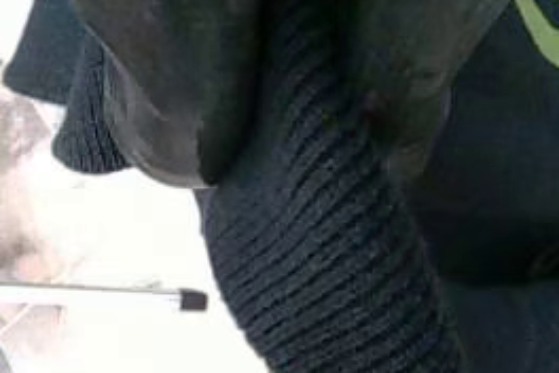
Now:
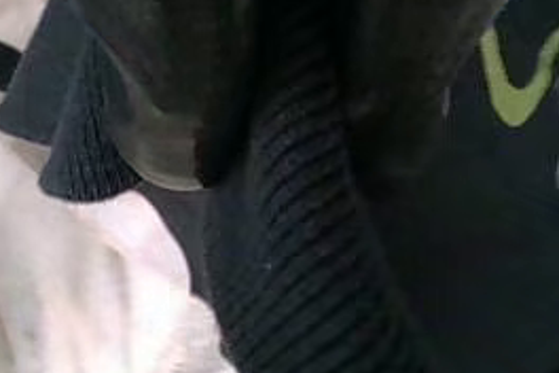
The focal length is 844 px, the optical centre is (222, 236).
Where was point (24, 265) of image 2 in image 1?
out of view
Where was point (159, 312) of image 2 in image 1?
hidden
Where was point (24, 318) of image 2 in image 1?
hidden
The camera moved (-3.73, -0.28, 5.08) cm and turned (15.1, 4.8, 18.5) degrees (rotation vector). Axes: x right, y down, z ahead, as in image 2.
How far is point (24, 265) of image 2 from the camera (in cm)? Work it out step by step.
Match in image 1: out of view, so can't triangulate
Depth by eye: about 107.5 cm
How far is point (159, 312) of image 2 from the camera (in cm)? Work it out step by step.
Match in image 1: hidden, so can't triangulate
Depth by eye: about 95.5 cm
